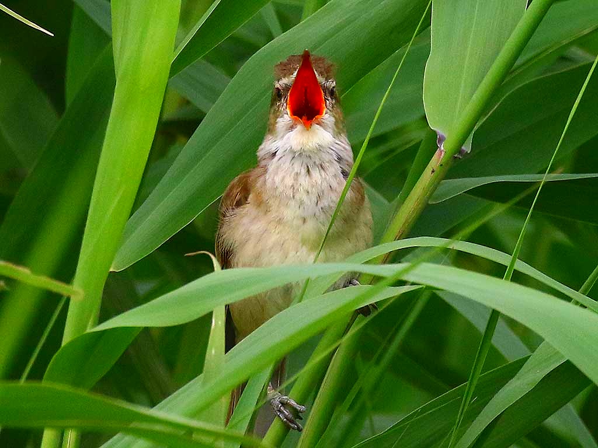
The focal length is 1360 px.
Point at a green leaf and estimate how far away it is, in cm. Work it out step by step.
Position in the image: (215, 361)
Endpoints: (215, 257), (215, 423)
Span in the image = 423 − 257 = 166 px
Real span ≈ 5.7 cm
Depth = focal length × real span ÷ span in the image = 1360 × 5.7 ÷ 166 = 46.7 cm
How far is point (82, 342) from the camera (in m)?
0.476
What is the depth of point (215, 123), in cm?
57.9
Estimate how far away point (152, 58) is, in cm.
48.6
